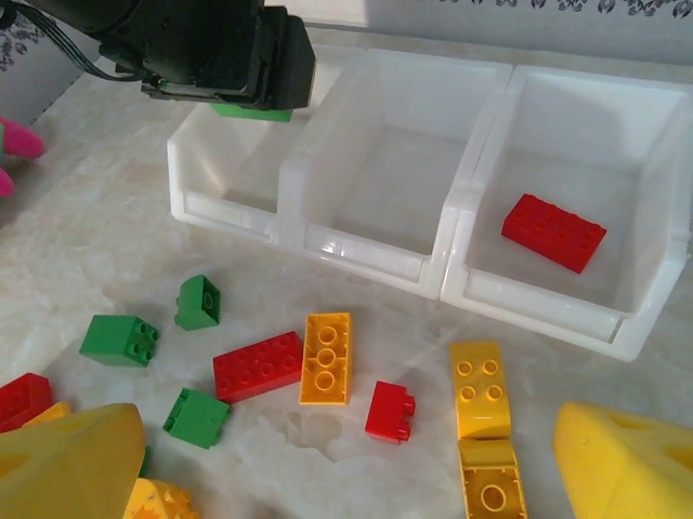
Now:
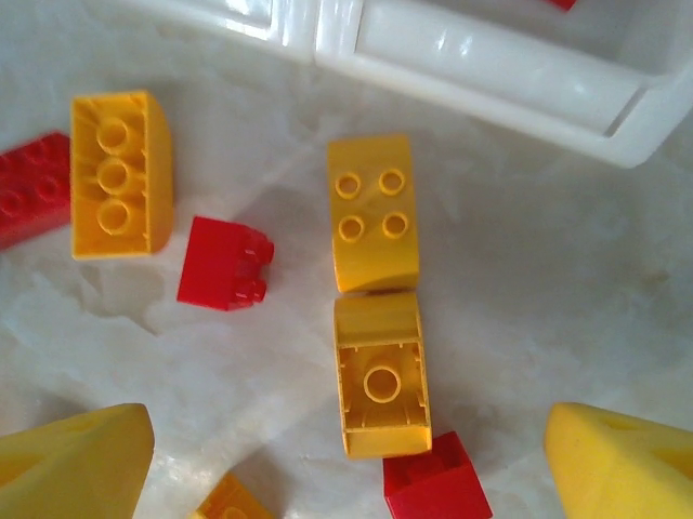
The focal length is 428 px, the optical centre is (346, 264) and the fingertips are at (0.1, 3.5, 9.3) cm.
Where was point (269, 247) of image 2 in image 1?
[414, 404]
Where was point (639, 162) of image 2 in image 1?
[633, 358]
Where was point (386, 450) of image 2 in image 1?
out of view
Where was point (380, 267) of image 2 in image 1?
[486, 420]
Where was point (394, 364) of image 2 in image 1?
[500, 485]
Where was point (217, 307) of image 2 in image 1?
[390, 437]
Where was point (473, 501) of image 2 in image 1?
out of view
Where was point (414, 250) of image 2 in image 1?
[507, 410]
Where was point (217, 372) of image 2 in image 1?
[374, 492]
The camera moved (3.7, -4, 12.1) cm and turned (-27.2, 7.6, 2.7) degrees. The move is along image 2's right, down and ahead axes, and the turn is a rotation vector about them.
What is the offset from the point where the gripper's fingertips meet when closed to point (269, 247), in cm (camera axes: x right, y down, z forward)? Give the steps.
In image 1: (414, 404)
Lens distortion: small
Corrected for the turn = (414, 404) rotated by (27.2, -7.6, -2.7) degrees = (356, 193)
Disparity in x = 356 - 269 = 87 px
Pixels from centre = 356 - 346 = 10 px
Depth = (focal length · move right - pixels from centre · move ahead) / disparity = (428 · 3.7 - 10 · 12.1) / 87 = (1583.6 - 121) / 87 = 1462.6 / 87 = 16.8 cm
Right of the camera = (x - centre x) · depth / focal length = (269 - 346) · 16.8 / 428 = -3.0 cm
Down from the camera = (y - centre y) · depth / focal length = (247 - 264) · 16.8 / 428 = -0.7 cm
From the fingertips = (right, down, depth) - fingertips = (-3.0, -0.7, 16.8) - (0.1, 3.5, 9.3) = (-3.1, -4.2, 7.5) cm
Between the fingers? no
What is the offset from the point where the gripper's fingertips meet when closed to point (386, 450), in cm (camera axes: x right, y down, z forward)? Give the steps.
In image 1: out of view, so can't triangulate
Depth ≈ 15.4 cm
Right of the camera = (x - centre x) · depth / focal length = (386 - 346) · 15.4 / 428 = 1.4 cm
Down from the camera = (y - centre y) · depth / focal length = (450 - 264) · 15.4 / 428 = 6.7 cm
From the fingertips = (right, down, depth) - fingertips = (1.4, 6.7, 15.4) - (0.1, 3.5, 9.3) = (1.3, 3.2, 6.1) cm
Between the fingers? no
